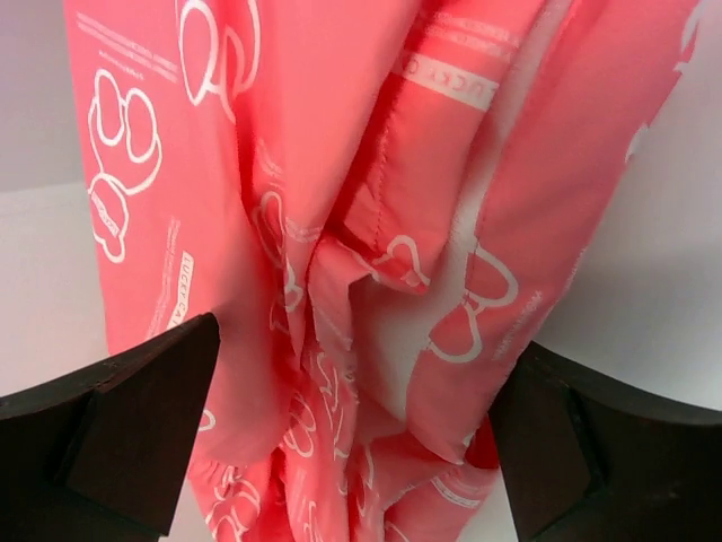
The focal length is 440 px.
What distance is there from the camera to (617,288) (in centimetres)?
12.4

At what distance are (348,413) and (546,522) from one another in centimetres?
5.3

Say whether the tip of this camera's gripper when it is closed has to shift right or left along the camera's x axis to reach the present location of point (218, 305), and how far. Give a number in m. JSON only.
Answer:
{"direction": "left", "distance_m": 0.039}

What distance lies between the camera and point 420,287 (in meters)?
0.094

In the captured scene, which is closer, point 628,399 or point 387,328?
point 628,399

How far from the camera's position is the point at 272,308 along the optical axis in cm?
14.1

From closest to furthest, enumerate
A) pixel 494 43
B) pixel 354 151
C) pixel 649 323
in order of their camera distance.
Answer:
pixel 494 43 < pixel 354 151 < pixel 649 323

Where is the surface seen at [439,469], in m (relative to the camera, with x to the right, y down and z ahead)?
(0.021, 0.057, 0.126)

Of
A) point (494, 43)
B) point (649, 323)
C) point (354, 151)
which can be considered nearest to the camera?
point (494, 43)

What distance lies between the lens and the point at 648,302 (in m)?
0.120

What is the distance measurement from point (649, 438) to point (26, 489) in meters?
0.090

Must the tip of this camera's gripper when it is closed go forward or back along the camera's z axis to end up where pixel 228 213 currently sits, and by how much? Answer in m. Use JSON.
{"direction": "back", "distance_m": 0.026}

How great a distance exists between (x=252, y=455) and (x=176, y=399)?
0.208 ft

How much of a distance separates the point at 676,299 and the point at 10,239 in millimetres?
394

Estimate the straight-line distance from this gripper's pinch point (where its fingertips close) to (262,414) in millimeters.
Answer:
44

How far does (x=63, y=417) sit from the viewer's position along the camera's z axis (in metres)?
0.074

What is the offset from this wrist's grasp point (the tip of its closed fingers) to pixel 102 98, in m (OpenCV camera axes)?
(-0.083, -0.077, 0.000)

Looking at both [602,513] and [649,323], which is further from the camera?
[649,323]

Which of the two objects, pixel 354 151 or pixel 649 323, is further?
pixel 649 323

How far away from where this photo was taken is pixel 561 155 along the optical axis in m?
0.078

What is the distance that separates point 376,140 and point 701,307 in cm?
9.4

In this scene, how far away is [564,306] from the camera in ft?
0.446

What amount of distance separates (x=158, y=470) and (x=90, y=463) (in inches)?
1.15

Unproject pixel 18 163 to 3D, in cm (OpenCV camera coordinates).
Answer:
(-25.8, -8.0, 32.5)

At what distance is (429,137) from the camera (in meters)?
0.082

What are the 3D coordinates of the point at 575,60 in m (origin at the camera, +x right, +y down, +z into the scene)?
(0.034, -0.034, 0.071)

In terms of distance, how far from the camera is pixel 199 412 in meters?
0.133
